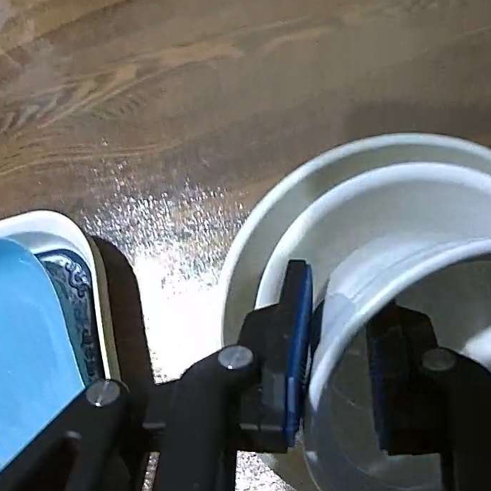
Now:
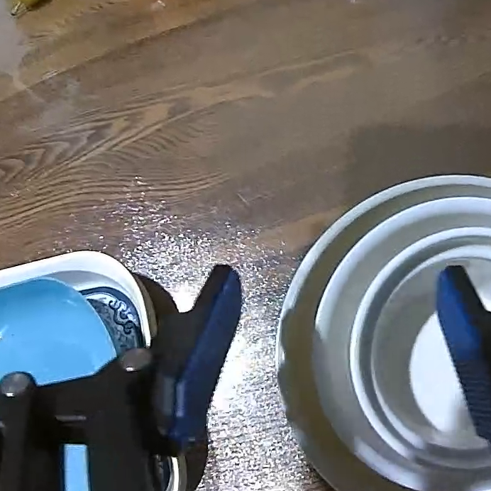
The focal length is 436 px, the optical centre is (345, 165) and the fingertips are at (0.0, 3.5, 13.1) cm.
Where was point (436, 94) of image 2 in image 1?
[411, 56]
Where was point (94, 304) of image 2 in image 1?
[48, 266]
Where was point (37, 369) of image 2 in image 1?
out of view
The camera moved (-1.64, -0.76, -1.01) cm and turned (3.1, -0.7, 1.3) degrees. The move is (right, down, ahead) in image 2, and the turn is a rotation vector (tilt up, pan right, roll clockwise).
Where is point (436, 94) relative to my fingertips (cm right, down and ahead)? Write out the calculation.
Match in image 1: (411, 56)
Lens distortion: small
Corrected for the turn = (411, 56) rotated by (-3.1, 0.7, -1.3) degrees = (413, 79)
Disparity in x = 413 - 436 = -23 px
Pixels from centre = 413 - 345 = 68 px
Depth = (focal length * move right - pixels from centre * move ahead) / disparity = (436 * (-1.64) - 68 * (-1.01)) / (-23) = (-715.04 - (-68.68)) / (-23) = -646.36 / (-23) = 28.1 cm
Right of the camera: about 6.0 cm
Down from the camera: about -4.7 cm
Offset = (right, down, depth) - fingertips = (6.0, -4.7, 28.1) - (0.0, 3.5, 13.1) = (6.0, -8.2, 15.0) cm
Between the fingers? no
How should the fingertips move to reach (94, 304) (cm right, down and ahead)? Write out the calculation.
Match in image 1: (48, 266)
Lens distortion: too large to triangulate
Depth by eye: about 19.5 cm
Right of the camera: about -13.3 cm
Down from the camera: about 7.4 cm
Offset = (right, down, depth) - fingertips = (-13.3, 7.4, 19.5) - (0.0, 3.5, 13.1) = (-13.3, 3.9, 6.4) cm
Between the fingers? no
